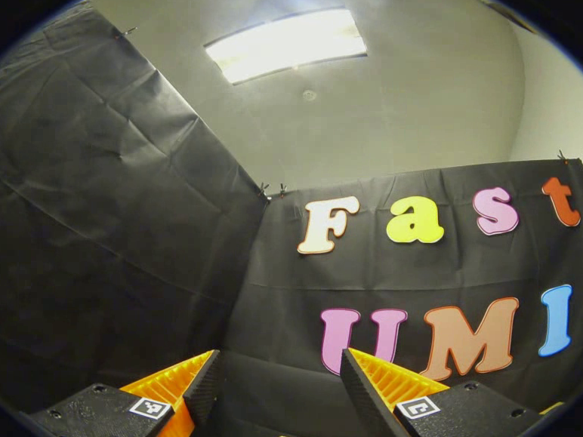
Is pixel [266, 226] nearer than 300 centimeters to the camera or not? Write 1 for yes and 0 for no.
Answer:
1
